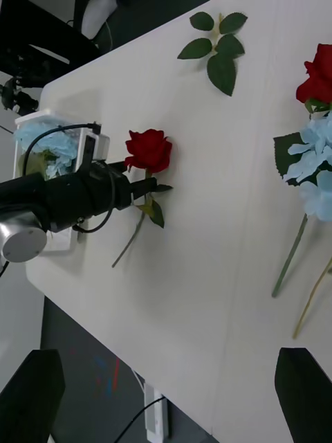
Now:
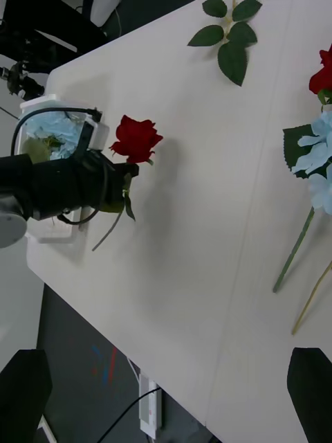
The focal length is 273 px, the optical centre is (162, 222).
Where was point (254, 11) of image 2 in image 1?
[240, 23]
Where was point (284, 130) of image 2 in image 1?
[275, 138]
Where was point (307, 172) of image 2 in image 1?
[298, 180]
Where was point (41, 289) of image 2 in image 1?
[42, 303]
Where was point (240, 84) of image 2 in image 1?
[230, 94]
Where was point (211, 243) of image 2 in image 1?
[209, 250]
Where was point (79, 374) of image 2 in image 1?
[83, 386]
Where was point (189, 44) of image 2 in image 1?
[179, 57]
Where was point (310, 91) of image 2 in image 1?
[297, 100]
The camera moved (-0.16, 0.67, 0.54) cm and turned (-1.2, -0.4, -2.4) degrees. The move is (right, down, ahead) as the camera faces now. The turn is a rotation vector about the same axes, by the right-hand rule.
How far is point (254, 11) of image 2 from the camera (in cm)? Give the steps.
Same point in image 1: (240, 23)
Lens distortion: too large to triangulate
Depth ≈ 40.7 cm
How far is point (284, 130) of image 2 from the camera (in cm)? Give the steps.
Same point in image 1: (275, 138)
Lens distortion: small
Without the rotation = (275, 138) rotated by (1.2, 0.4, 2.4) degrees = (282, 136)
Parallax in y = 136 − 130 = 6 px, too small to triangulate
Depth ≈ 32.9 cm
